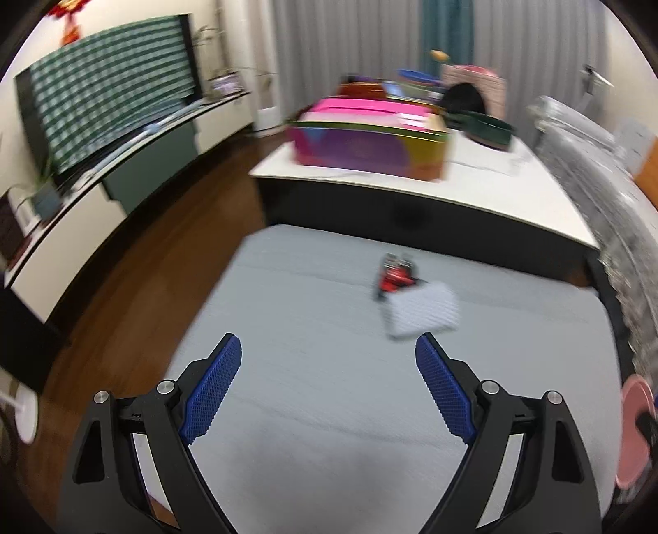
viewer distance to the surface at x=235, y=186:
1.25 m
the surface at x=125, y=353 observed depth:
0.61 m
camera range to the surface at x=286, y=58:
1.57 m
